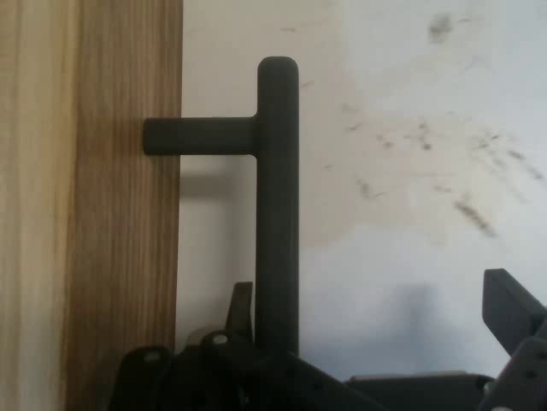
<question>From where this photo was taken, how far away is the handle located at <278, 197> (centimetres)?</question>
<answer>Around 15.1 cm.</answer>
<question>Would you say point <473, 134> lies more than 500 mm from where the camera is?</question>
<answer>No.</answer>
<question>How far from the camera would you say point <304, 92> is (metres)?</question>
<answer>Around 0.253 m.</answer>
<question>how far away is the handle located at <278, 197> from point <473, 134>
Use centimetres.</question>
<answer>Around 13.5 cm.</answer>
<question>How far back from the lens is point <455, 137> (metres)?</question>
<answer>Around 0.245 m.</answer>
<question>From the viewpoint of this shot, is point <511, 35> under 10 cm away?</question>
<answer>No.</answer>
